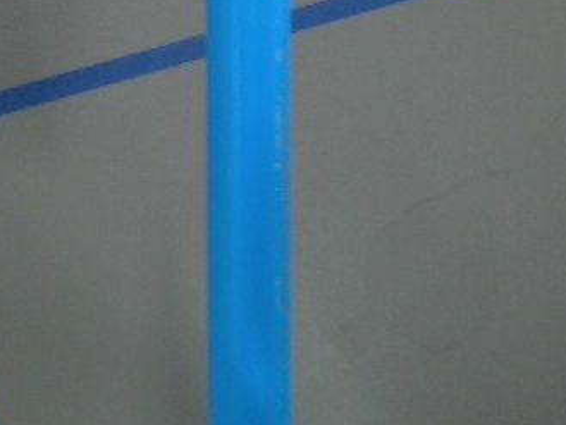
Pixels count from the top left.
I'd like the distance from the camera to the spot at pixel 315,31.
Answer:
335 mm
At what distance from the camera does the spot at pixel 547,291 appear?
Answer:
383 mm
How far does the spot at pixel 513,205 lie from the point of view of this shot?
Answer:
371 mm
